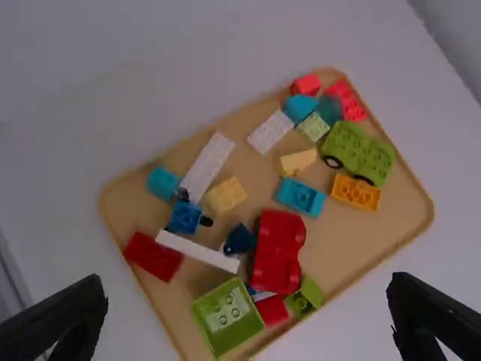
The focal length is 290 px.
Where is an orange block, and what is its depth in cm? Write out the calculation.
Position in the image: (355, 193)
Edges: (332, 184), (379, 202)
Size in pixels = sqrt((379 - 332)^2 + (202 - 184)^2) = 50 px
Real size: about 6.5 cm
Depth = focal length * real size / size in pixels = 290 * 6.5 / 50 = 37.7 cm
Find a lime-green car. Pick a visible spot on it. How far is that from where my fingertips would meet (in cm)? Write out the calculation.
Where the fingertips would meet: at (248, 289), depth: about 9.5 cm
Lime-green car: at (358, 153), depth: about 38.5 cm
Ahead = object depth - fingertip depth = 38.5 - 9.5 = 29.0 cm
Right of the fingertips: about 14.6 cm
Down from the fingertips: about -7.3 cm
Distance = sqrt(ahead^2 + right^2 + down^2) = sqrt(29.0^2 + 14.6^2 + (-7.3)^2) = 33.3 cm
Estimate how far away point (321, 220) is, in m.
0.388
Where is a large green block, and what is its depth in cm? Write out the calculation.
Position in the image: (227, 315)
Edges: (213, 288), (241, 343)
Size in pixels = sqrt((241 - 213)^2 + (343 - 288)^2) = 62 px
Real size: about 6.8 cm
Depth = focal length * real size / size in pixels = 290 * 6.8 / 62 = 31.8 cm
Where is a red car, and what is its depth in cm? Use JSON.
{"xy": [278, 252], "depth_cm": 34.8}
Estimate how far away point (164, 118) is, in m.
0.396
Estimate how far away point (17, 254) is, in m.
0.348
